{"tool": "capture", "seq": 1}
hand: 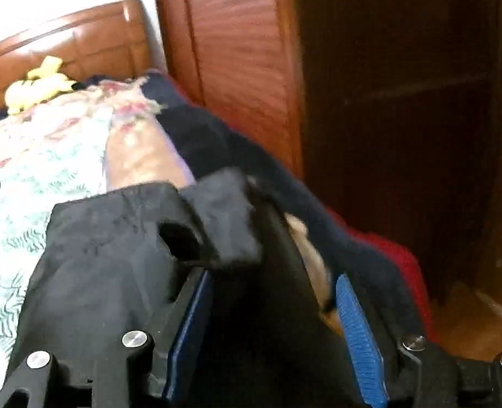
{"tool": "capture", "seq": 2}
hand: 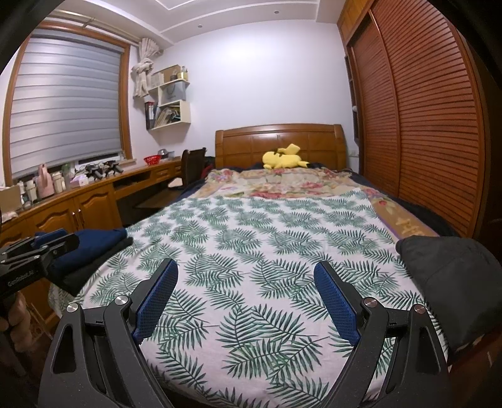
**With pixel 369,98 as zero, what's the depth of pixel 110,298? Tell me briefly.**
My estimate is -815 mm.

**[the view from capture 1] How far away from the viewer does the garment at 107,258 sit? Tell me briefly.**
Depth: 273 mm.

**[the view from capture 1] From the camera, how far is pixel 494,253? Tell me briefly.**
About 798 mm from the camera.

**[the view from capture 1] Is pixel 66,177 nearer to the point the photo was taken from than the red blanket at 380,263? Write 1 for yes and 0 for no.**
0

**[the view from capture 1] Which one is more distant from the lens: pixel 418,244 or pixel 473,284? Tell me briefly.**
Pixel 473,284.

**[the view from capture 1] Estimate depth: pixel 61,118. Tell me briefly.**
Depth: 1355 mm.

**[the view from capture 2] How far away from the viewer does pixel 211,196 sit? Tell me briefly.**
1241 mm or so.

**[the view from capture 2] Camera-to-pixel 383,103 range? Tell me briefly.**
Roughly 954 mm from the viewpoint.

